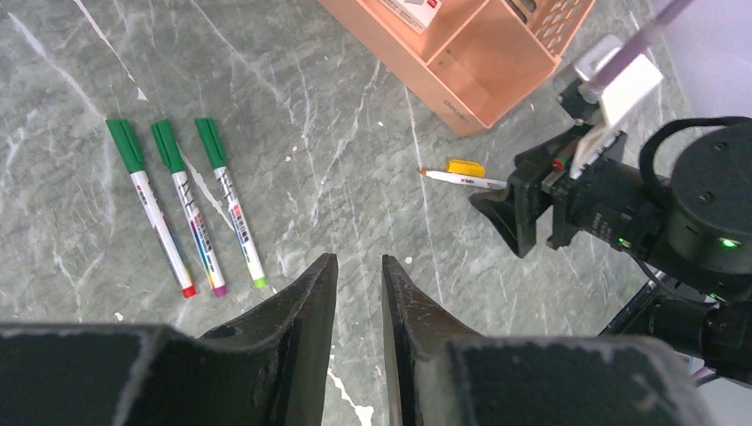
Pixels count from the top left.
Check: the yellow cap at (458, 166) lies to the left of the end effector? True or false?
false
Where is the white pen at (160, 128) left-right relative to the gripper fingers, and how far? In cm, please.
15.4 centimetres to the left
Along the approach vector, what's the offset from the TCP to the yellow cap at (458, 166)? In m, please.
0.197 metres
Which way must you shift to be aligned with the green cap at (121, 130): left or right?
left
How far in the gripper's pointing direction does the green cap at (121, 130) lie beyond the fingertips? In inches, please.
5.4 inches
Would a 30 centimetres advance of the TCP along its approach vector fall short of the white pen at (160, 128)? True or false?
false
